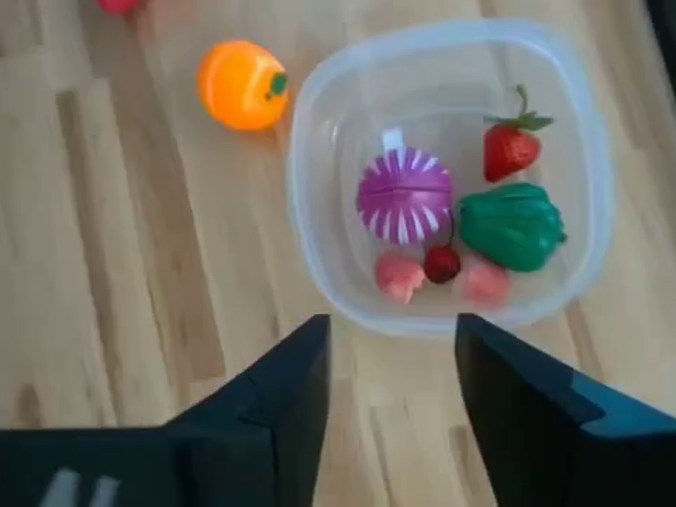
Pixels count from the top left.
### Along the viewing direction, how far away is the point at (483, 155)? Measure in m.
0.269m

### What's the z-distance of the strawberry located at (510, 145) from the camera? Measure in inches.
9.9in

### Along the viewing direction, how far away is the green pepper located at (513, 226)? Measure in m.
0.243m

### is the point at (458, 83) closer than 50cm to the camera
Yes

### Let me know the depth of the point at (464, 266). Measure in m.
0.273m

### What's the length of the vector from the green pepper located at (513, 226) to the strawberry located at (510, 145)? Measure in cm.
4.6cm

